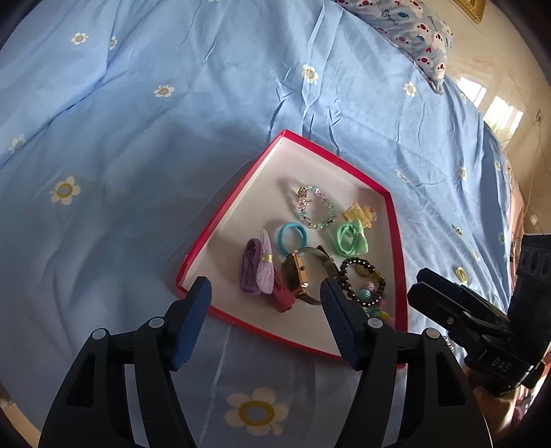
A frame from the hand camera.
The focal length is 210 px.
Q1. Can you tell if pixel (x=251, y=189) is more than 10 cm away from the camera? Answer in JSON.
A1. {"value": true}

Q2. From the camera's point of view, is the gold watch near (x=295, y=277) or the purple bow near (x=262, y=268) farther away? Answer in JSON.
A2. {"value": "gold watch"}

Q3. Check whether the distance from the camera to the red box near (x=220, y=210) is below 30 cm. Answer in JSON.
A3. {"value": true}

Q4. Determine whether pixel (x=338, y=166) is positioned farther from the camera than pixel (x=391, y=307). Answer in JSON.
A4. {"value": true}

